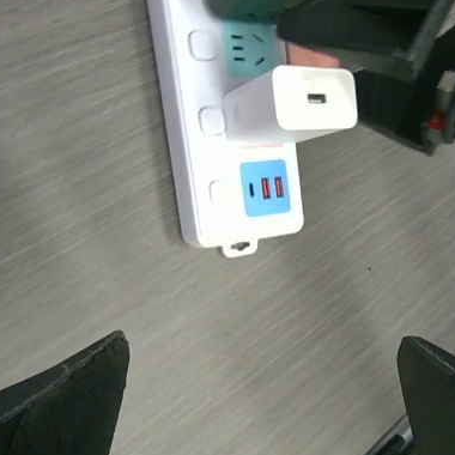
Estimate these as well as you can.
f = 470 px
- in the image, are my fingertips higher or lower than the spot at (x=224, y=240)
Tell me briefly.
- The fingertips are lower in the image.
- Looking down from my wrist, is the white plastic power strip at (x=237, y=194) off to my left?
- yes
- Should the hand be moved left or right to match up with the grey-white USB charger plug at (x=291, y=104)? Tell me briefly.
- Right, no doubt.
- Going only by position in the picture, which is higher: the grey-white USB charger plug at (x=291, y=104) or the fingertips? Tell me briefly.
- In the picture, the grey-white USB charger plug at (x=291, y=104) appears higher than the fingertips.
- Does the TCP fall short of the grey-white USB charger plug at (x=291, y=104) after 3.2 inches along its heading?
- yes
